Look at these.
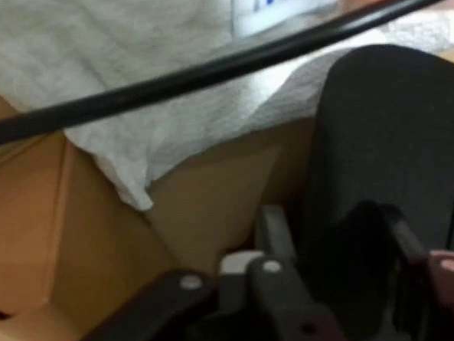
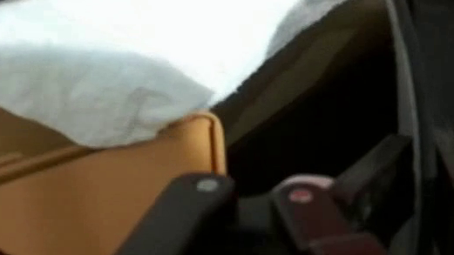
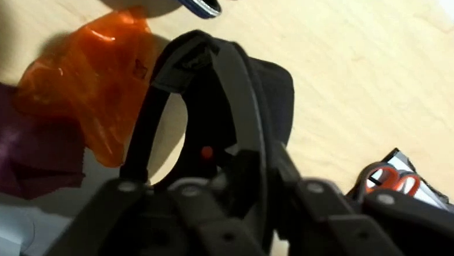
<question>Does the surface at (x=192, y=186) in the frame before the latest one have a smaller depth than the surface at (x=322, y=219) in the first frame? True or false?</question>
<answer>true</answer>
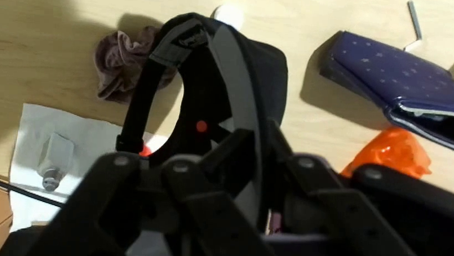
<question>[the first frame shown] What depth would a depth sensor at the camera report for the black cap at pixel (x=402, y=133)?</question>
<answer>196 millimetres</answer>
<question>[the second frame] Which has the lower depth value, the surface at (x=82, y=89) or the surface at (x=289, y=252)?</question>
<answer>the surface at (x=289, y=252)</answer>
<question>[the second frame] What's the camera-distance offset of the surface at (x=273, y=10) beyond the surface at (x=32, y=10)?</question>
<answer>36 millimetres</answer>
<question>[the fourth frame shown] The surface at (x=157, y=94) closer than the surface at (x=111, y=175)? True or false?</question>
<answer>false</answer>
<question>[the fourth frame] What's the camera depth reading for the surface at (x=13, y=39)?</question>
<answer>397 millimetres</answer>
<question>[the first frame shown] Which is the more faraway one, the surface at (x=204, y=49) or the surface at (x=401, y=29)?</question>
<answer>the surface at (x=401, y=29)</answer>
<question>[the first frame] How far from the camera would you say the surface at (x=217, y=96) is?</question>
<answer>191 millimetres</answer>
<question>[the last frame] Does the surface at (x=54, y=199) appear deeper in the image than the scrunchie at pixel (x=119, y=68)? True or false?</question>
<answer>true</answer>
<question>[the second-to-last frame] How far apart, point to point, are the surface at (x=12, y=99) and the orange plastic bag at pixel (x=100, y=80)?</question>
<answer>88 millimetres</answer>
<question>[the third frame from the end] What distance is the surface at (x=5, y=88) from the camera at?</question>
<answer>174 millimetres</answer>
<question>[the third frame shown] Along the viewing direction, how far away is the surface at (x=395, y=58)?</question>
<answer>499 millimetres</answer>
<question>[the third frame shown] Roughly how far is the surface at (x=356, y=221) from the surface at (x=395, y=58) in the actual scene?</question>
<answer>431 millimetres</answer>
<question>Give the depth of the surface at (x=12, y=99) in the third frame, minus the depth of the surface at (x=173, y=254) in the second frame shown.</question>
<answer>269 millimetres</answer>
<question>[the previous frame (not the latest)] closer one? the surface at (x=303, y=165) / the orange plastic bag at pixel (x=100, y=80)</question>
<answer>the orange plastic bag at pixel (x=100, y=80)</answer>
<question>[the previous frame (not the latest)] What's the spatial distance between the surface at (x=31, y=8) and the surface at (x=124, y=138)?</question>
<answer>139 millimetres</answer>
